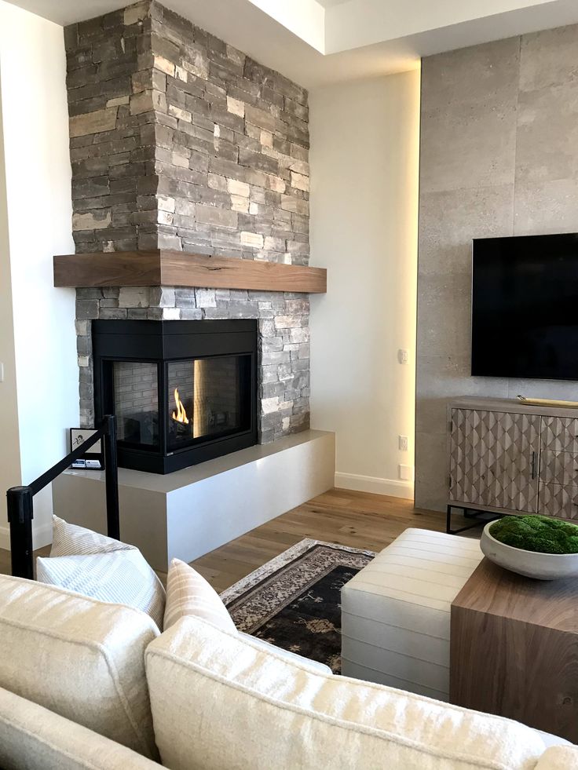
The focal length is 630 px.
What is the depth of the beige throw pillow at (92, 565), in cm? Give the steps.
Endpoints: (36, 559), (164, 608)
Real size ≈ 30.2 cm
Size in the image = √((164 − 36)² + (608 − 559)²) = 137 px
Distance from the camera = focal length × real size ÷ size in the image = 630 × 30.2 ÷ 137 = 138.9 cm
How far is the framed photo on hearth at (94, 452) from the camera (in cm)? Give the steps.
Endpoints: (85, 428), (85, 470)
Real size ≈ 23.7 cm
Size in the image = 470 − 428 = 42 px
Distance from the camera = focal length × real size ÷ size in the image = 630 × 23.7 ÷ 42 = 355.5 cm
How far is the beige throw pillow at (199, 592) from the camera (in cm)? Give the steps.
Endpoints: (173, 559), (172, 625)
Real size ≈ 13.8 cm
Size in the image = √((173 − 172)² + (625 − 559)²) = 66 px
Distance from the camera = focal length × real size ÷ size in the image = 630 × 13.8 ÷ 66 = 131.7 cm
